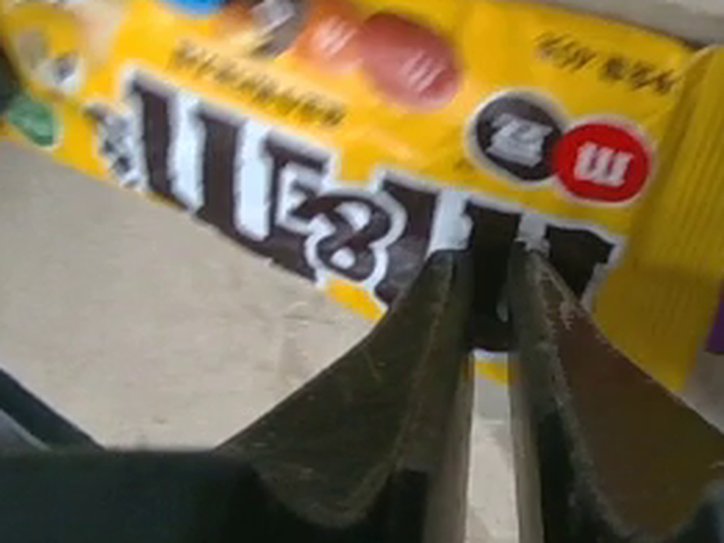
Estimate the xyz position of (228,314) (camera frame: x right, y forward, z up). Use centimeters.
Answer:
(-2.4, 20.7, -0.7)

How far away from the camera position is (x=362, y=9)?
0.140 m

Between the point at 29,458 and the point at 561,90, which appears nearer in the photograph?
the point at 29,458

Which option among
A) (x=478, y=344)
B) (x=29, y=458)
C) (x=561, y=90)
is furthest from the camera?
(x=478, y=344)

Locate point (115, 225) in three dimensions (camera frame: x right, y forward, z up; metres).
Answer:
(-0.046, 0.215, 0.009)

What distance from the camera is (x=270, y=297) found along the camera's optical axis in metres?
0.199

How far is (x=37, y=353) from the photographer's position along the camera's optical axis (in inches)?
9.73

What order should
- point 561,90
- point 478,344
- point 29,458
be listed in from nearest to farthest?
point 29,458
point 561,90
point 478,344

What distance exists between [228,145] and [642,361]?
6.4 cm

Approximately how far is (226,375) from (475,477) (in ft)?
0.177

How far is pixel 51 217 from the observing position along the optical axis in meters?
0.225

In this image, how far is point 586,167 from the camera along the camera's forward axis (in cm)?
13.3

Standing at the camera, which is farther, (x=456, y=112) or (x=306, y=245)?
(x=306, y=245)

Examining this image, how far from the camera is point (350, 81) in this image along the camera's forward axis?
14.1cm

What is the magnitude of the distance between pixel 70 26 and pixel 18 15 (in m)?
0.012

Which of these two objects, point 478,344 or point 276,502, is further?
point 478,344

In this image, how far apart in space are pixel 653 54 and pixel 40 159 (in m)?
0.133

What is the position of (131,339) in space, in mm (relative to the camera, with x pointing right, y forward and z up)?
(-45, 227, -13)

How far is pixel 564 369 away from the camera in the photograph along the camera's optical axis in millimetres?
99

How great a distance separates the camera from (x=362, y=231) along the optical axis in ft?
0.497

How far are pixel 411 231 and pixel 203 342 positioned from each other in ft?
0.258

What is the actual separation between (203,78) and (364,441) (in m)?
0.080

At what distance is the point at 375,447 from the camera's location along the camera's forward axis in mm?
84
